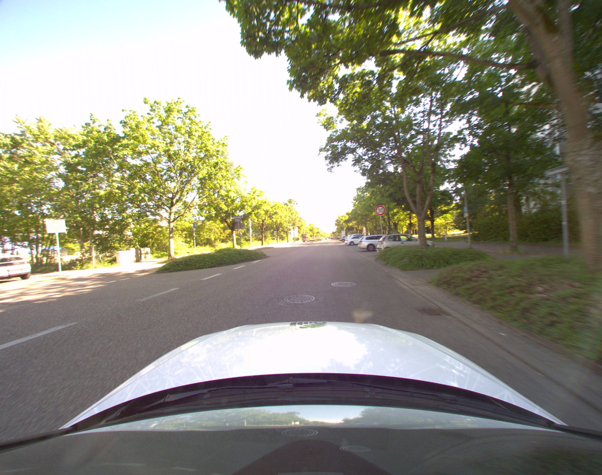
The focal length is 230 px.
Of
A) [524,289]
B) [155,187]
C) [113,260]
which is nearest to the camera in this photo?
[524,289]

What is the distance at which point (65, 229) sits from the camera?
12.3 m

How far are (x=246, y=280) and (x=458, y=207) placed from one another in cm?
2729

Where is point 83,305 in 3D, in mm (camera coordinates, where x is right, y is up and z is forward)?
(-6013, -1843, 6094)

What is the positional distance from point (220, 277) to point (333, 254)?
11191 millimetres

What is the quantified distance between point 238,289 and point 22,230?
20657 mm

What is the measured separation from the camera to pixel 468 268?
17.8 feet

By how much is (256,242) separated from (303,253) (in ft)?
84.1

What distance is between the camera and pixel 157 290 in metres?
7.35

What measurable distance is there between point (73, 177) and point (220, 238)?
1999 cm

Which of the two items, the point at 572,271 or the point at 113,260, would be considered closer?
the point at 572,271

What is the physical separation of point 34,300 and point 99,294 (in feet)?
5.53

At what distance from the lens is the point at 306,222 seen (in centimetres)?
7624

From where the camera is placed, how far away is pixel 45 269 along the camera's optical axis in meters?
16.1

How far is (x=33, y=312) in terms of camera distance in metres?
5.71

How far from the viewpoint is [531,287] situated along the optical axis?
3.76 meters

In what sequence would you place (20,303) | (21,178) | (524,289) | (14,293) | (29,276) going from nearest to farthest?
1. (524,289)
2. (20,303)
3. (14,293)
4. (21,178)
5. (29,276)

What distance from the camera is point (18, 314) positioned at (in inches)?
219

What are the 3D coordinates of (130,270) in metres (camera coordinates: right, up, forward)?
(-10.57, -2.04, 13.64)

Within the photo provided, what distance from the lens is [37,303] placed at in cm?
662

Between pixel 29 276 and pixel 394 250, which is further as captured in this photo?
pixel 29 276

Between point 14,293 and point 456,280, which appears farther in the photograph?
point 14,293

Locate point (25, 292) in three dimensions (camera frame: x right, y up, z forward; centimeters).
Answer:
(-1083, -215, 871)
